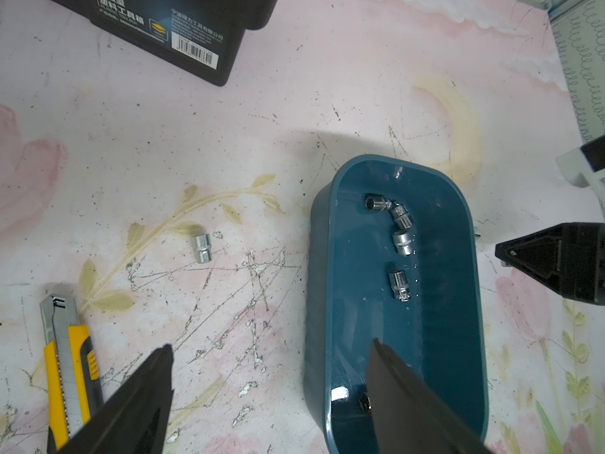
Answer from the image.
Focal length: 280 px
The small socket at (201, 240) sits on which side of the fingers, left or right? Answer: Left.
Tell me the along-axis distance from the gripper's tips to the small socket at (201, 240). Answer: 14.1 cm.
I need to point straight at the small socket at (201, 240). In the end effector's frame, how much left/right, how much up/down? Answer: Left by 6.1 cm and down by 4.6 cm.
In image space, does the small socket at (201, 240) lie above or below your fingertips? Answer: Above.
